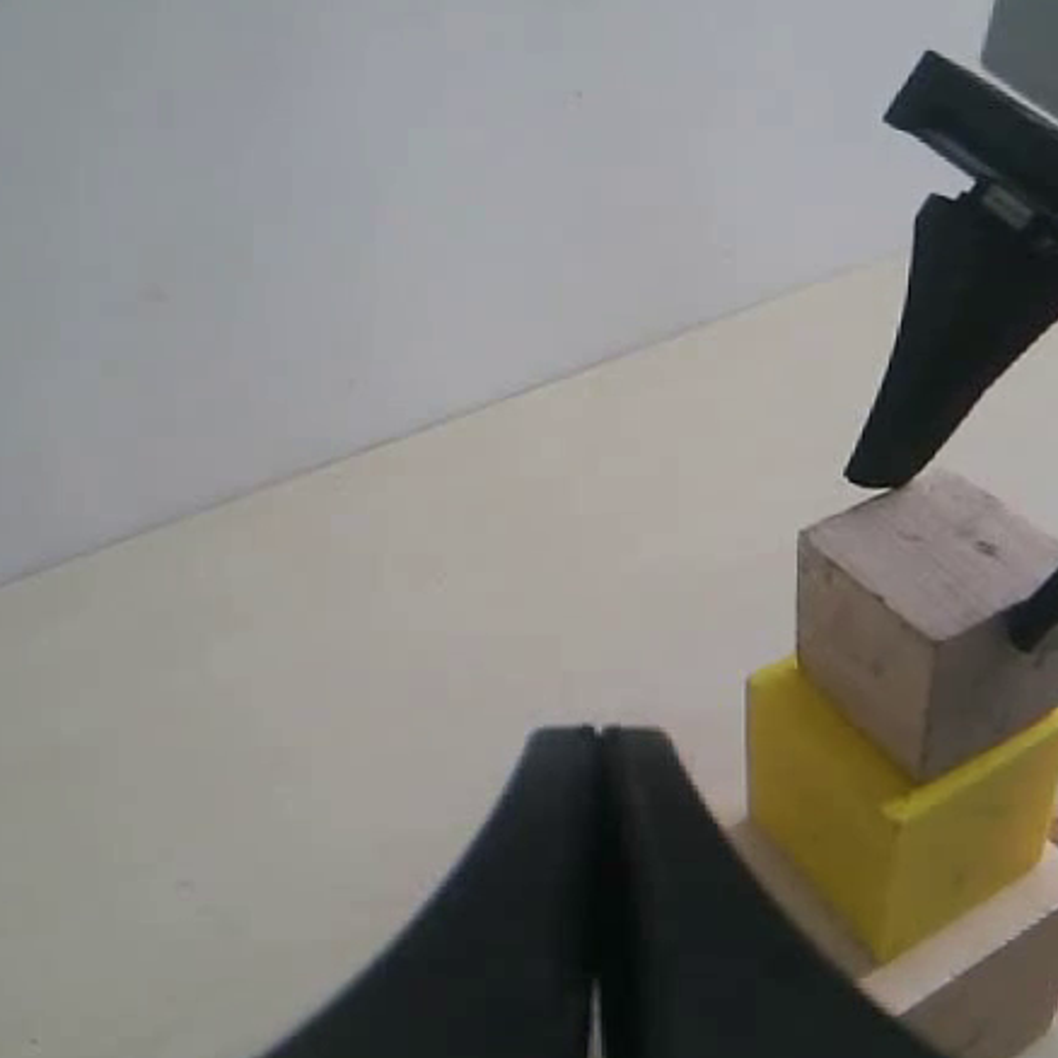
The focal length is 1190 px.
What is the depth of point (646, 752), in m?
0.11
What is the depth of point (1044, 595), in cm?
26.7
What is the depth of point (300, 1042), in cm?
6.6
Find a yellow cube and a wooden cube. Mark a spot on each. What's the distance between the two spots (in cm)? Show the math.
Yellow cube: pixel (904, 853), depth: about 30.1 cm
Wooden cube: pixel (909, 576), depth: about 28.6 cm
Difference in the image plane: about 7.1 cm
Depth difference = 30.1 - 28.6 = 1.5 cm
Straight-line distance = sqrt(difference in the image plane^2 + depth difference^2) = sqrt(7.1^2 + 1.5^2) = 7.3 cm
